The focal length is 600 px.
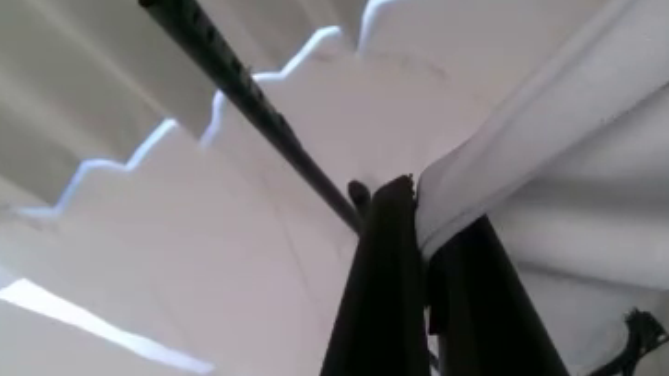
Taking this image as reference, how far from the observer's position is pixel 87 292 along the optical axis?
1.30 m

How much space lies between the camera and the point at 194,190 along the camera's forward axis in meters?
1.32

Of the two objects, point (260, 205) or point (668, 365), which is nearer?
point (668, 365)

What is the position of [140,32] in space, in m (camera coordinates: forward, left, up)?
(1.201, 0.377, 0.304)

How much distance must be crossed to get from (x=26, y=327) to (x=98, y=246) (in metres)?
0.23

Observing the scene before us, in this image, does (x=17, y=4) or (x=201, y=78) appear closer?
(x=17, y=4)

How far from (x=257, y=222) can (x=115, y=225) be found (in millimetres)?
353

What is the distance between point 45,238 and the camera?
4.617ft

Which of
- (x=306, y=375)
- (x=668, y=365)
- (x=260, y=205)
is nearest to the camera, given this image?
(x=668, y=365)

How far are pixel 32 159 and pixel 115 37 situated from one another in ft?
1.24

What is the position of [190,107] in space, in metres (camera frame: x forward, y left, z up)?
(1.347, 0.315, 0.176)

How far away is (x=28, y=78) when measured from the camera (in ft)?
3.92

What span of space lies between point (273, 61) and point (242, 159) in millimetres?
240

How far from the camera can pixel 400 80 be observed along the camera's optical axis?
1266 mm

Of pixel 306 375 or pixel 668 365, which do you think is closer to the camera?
pixel 668 365

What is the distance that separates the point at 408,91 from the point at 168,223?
1.921ft

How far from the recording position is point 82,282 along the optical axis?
131.8 centimetres

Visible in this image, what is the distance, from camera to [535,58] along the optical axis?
1.18 m

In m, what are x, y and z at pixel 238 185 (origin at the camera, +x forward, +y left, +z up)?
(1.289, 0.201, 0.004)

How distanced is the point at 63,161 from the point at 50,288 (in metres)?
0.29

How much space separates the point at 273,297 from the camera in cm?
114.6

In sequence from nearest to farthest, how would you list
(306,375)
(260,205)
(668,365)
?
(668,365) → (306,375) → (260,205)

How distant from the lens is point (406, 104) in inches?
48.55
